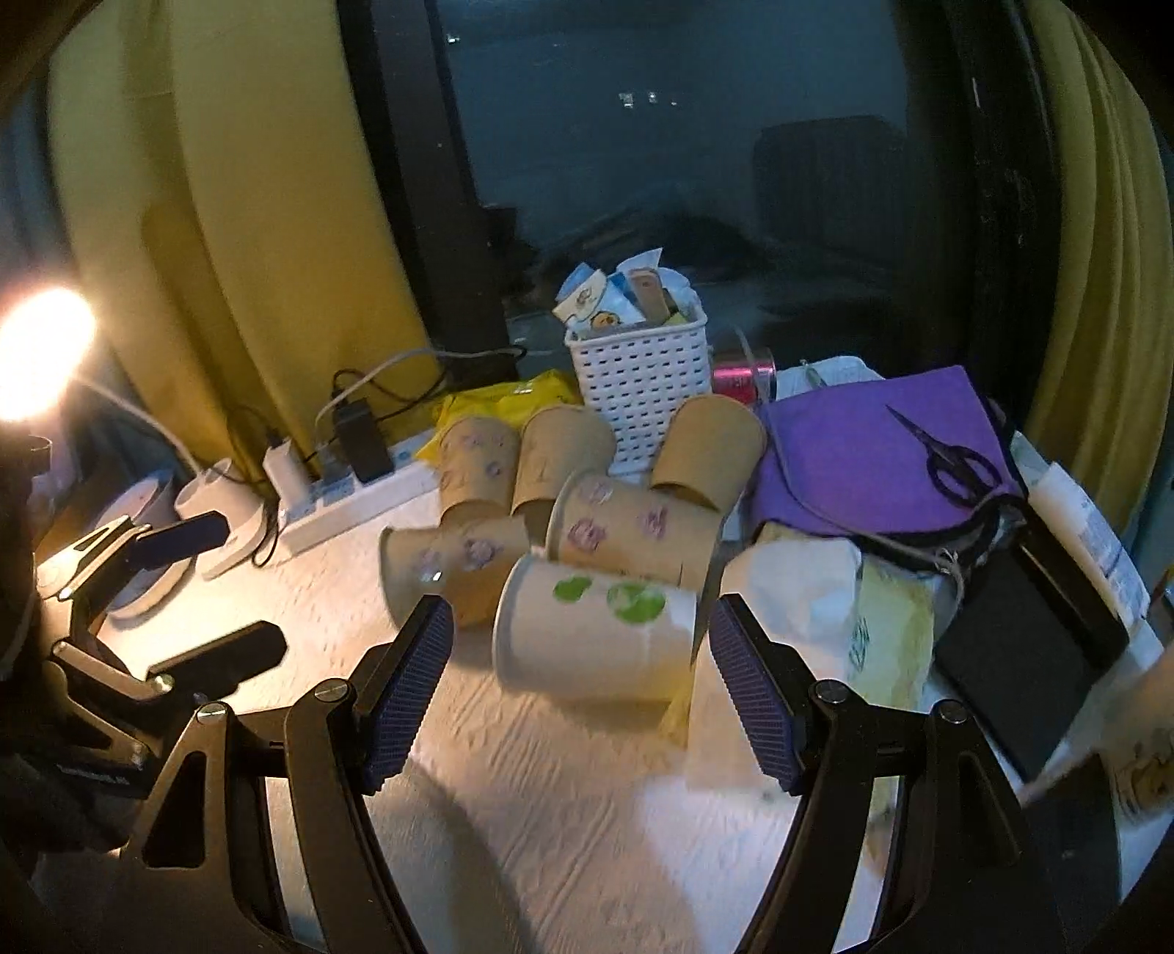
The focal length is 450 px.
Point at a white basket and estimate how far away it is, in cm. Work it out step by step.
Pixel: (637, 376)
Opposite edges: (587, 405), (710, 381)
Apparent span = √((710 - 587)² + (405 - 381)²) = 125 px
Actual span ≈ 9.2 cm
Depth = focal length × actual span / apparent span = 450 × 9.2 / 125 = 33.1 cm
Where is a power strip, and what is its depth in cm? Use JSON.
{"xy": [340, 505], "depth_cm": 36.3}
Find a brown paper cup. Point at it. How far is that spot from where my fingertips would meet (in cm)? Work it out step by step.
Where the fingertips would meet: pixel (584, 605), depth ≈ 12.9 cm
Brown paper cup: pixel (715, 442), depth ≈ 26.7 cm
Ahead = object depth - fingertip depth = 26.7 - 12.9 = 13.8 cm
Right of the fingertips ≈ 8.1 cm
Down from the fingertips ≈ -6.0 cm
Distance = √(ahead² + right² + down²) = √(13.8² + 8.1² + (-6.0)²) = 17.1 cm
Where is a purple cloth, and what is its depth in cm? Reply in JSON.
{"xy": [853, 461], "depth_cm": 26.1}
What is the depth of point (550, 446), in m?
0.300
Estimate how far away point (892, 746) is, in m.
0.061
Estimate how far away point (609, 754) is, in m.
0.183
